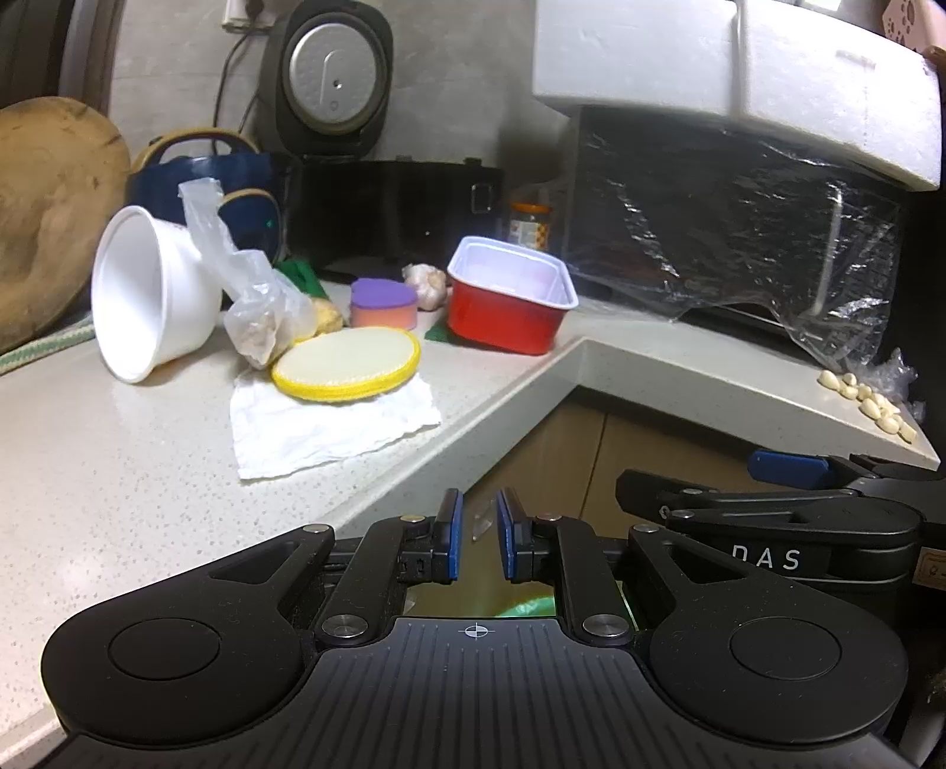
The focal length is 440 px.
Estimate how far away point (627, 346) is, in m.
0.44
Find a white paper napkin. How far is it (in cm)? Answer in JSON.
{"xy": [330, 425], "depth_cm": 27.0}
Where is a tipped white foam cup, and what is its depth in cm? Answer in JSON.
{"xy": [148, 296], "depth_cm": 32.8}
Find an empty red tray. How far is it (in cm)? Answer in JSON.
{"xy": [508, 307], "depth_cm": 37.6}
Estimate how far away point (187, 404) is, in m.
0.28
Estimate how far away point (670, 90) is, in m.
0.41
